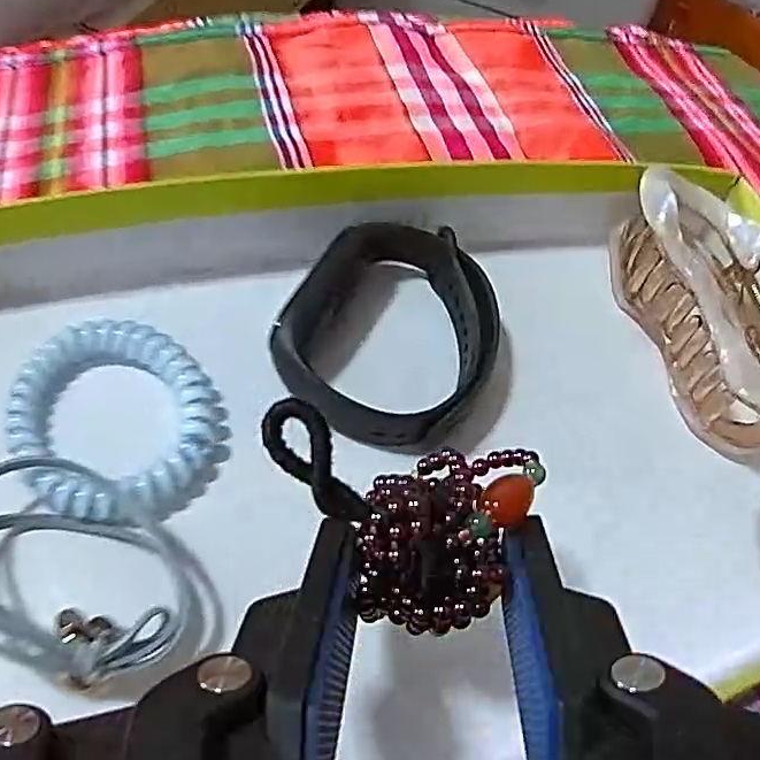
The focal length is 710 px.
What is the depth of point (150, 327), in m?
0.178
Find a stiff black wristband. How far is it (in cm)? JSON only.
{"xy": [459, 284], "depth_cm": 19.2}
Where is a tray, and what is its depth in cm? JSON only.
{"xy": [657, 522], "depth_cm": 18.1}
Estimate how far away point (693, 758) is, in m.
0.061
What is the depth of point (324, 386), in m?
0.164
